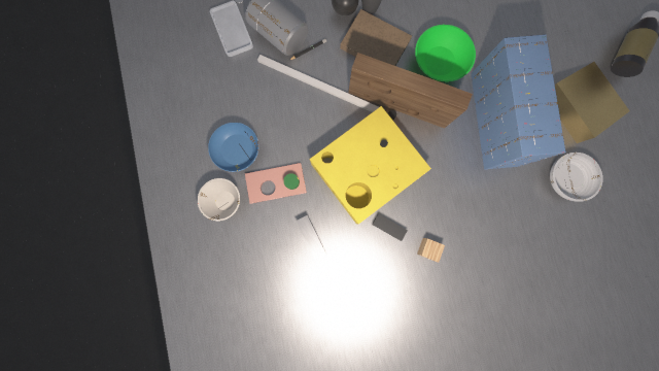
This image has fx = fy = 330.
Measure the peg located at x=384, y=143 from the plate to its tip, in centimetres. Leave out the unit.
0.7
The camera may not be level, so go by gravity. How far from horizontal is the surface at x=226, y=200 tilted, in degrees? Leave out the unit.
0
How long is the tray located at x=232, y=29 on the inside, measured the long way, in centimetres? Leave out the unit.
10.3
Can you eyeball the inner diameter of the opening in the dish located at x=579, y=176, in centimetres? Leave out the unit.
9.0
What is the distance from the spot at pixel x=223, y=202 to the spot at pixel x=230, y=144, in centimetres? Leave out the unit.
11.8
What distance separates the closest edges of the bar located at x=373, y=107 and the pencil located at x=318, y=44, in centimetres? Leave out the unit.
1.8
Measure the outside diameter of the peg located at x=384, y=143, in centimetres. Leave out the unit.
1.4
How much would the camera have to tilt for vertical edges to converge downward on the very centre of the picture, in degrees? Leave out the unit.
6
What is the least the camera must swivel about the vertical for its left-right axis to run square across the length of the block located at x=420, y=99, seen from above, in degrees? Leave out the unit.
68
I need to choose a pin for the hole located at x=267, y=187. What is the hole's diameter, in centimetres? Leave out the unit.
3.1
